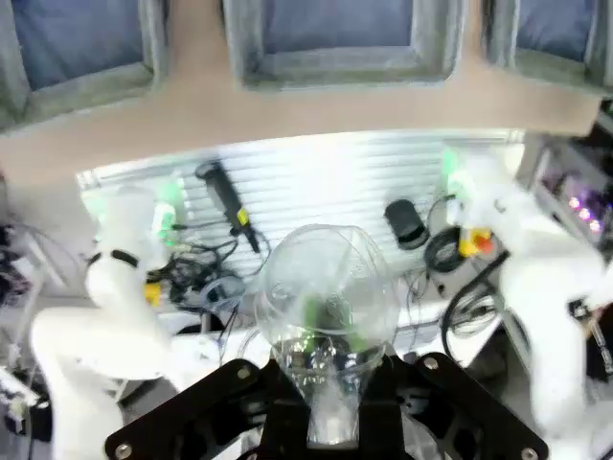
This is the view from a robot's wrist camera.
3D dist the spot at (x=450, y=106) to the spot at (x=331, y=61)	216 millimetres
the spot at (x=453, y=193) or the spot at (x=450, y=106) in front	The spot at (x=450, y=106)
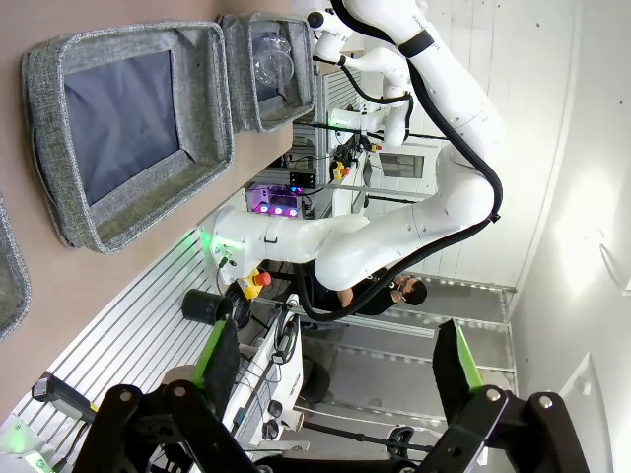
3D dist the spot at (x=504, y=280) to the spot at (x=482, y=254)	464 millimetres
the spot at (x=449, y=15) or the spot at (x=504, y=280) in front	The spot at (x=449, y=15)
